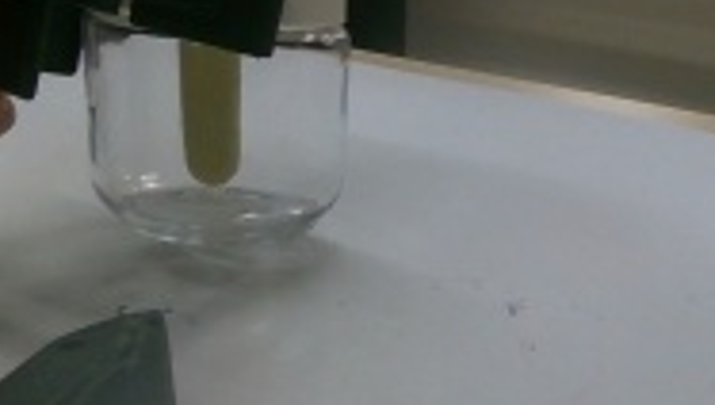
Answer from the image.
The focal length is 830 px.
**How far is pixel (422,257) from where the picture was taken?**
31.6 centimetres

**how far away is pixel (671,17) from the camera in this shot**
147.7 centimetres

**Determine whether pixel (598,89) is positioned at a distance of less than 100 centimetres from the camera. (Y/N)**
N

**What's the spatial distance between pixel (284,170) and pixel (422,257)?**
6.6 centimetres

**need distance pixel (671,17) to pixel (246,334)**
139.8 centimetres

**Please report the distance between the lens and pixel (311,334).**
27.1 centimetres

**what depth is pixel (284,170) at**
28.4 centimetres

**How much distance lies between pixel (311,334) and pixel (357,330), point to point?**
1.5 centimetres

